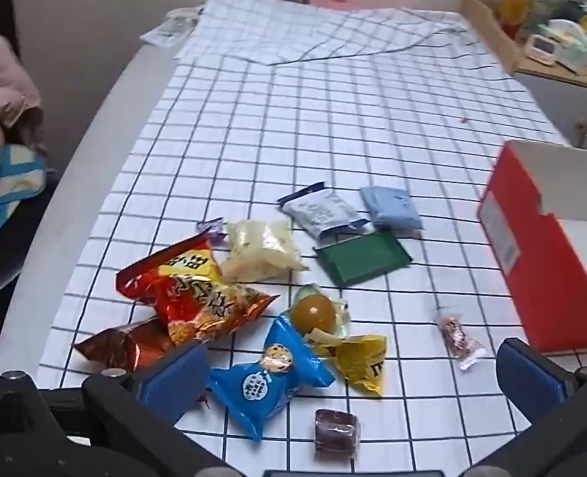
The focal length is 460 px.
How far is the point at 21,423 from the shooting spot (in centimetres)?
8.2

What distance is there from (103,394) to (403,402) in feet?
1.038

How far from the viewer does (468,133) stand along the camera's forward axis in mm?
691

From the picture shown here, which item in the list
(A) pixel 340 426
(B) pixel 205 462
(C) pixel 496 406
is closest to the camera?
(B) pixel 205 462

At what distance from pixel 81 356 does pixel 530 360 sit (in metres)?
0.360

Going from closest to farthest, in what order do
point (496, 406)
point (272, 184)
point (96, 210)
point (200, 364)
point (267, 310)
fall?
point (200, 364), point (496, 406), point (267, 310), point (96, 210), point (272, 184)

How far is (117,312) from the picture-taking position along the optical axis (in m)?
0.397

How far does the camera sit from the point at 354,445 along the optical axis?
12.02 inches

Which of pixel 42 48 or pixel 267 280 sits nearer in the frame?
pixel 267 280

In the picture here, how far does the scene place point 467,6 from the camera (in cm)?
107.3

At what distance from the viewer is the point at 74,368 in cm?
35.1

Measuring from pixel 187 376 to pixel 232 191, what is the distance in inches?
16.67

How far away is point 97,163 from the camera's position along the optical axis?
55.3 cm

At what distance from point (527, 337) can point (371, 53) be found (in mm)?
687

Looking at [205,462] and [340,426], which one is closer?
[205,462]

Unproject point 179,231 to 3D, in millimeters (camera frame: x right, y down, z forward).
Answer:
(-121, -7, 478)

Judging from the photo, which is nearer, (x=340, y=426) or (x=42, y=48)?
(x=340, y=426)

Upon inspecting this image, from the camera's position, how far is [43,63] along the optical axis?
114.8 centimetres

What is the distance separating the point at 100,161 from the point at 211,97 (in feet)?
0.713

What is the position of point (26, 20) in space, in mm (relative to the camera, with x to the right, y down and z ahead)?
(-791, -609, 1048)

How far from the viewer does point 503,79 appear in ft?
2.847

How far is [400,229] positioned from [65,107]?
1180mm

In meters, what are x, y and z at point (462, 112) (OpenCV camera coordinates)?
(0.290, -0.222, 0.742)
